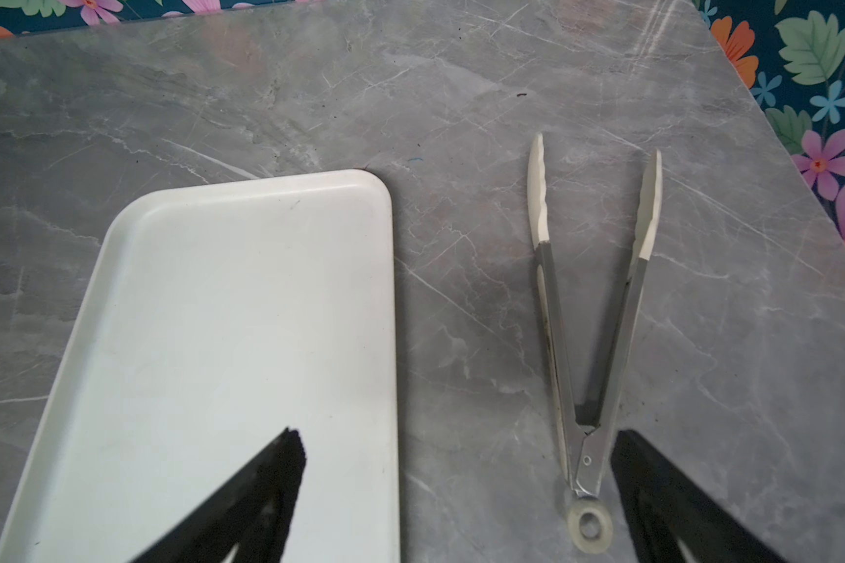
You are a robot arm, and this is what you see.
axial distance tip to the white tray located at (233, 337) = 0.123 m
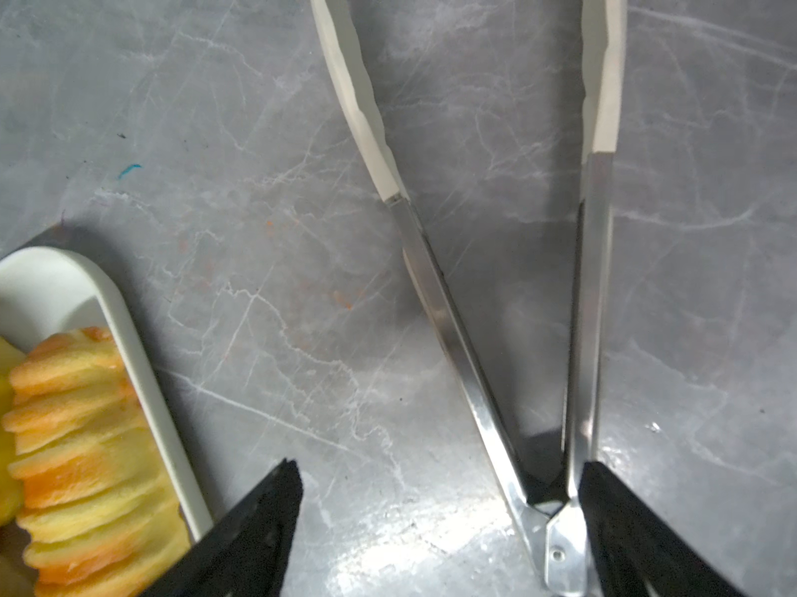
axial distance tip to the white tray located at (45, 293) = 0.080 m
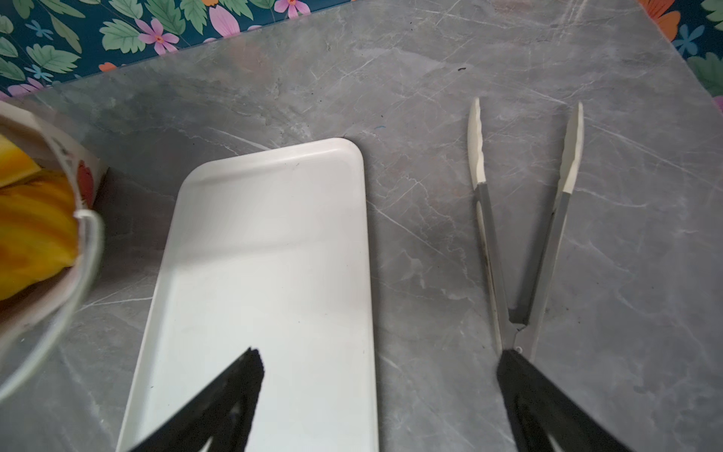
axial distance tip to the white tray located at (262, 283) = 0.135 m
